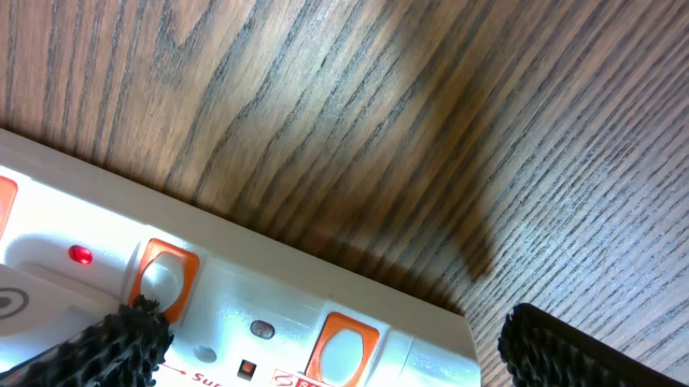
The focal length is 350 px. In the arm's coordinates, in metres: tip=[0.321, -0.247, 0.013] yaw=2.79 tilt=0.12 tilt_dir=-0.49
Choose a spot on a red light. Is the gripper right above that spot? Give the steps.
Red light: at (80, 253)
Spot straight below the gripper: (340, 320)
Gap right in the picture ≈ -0.071 m
Gap up in the picture ≈ 0.017 m
Picture right, in the arm's axes = (cos(yaw), sin(yaw)) = (cos(2.79), sin(2.79)) = (-0.939, 0.344)
Picture up, in the arm's axes = (-sin(yaw), cos(yaw)) = (-0.344, -0.939)
Move = gap right × picture right + gap up × picture up = -0.071 × (-0.939, 0.344) + 0.017 × (-0.344, -0.939) = (0.061, -0.040) m
Target = tip + move = (0.321, -0.247) + (0.061, -0.040) = (0.382, -0.287) m
Length of the move = √(0.061² + (-0.040)²) = 0.073 m
Lined up (within 0.02 m)? 0.073 ≥ 0.02, so no
